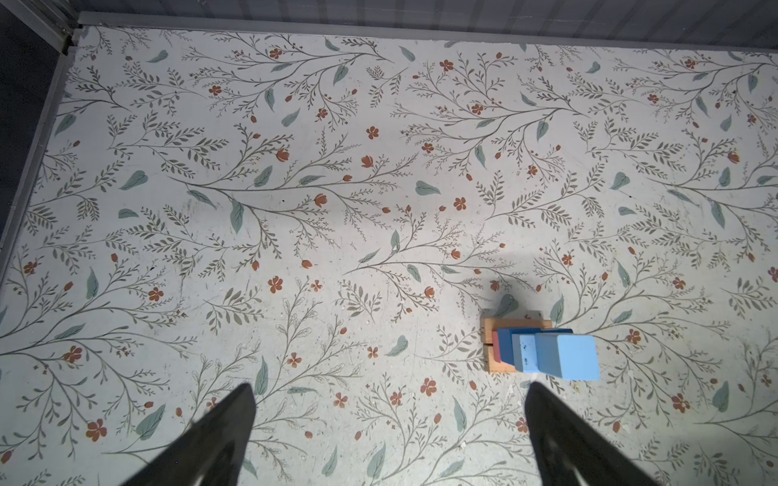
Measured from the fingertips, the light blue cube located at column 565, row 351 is 18 cm away.
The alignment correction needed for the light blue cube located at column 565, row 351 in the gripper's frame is 13 cm right and 7 cm down.
